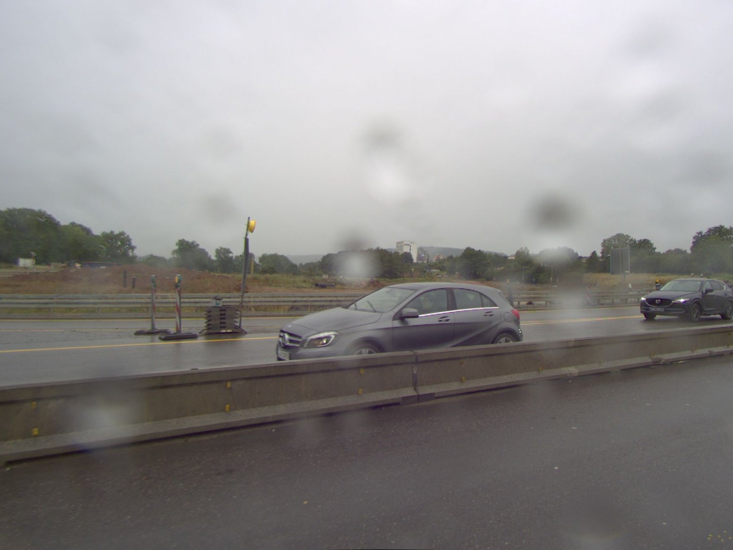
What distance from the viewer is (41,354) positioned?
8286 millimetres

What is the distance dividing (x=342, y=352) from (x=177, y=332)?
6.25 metres

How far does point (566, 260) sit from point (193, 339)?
21.8 m

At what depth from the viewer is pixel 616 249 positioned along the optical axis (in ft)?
91.4

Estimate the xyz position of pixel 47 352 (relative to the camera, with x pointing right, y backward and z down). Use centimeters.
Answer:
(-584, -853, 137)

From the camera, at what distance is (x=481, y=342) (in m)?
6.10

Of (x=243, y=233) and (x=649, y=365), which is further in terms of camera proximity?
(x=243, y=233)

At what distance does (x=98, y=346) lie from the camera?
29.8ft

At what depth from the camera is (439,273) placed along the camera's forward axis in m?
28.4

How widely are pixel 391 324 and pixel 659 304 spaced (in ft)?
50.9

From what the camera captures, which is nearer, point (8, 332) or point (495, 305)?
point (495, 305)

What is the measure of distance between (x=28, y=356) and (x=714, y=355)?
12.8 meters

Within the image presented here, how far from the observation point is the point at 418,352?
565 centimetres

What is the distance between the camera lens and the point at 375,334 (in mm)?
6349

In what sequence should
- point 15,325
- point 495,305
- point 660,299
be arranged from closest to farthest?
point 495,305, point 15,325, point 660,299

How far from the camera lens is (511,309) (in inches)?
300

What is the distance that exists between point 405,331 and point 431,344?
18.2 inches

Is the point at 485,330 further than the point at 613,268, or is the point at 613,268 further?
the point at 613,268

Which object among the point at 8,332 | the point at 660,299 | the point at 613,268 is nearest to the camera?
the point at 8,332

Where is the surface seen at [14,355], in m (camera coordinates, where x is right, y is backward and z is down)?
(-6.07, -8.04, 1.33)

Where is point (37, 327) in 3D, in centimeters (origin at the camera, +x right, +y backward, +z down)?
(-873, -1237, 136)

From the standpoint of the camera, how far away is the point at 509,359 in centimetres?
641

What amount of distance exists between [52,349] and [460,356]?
7.79m
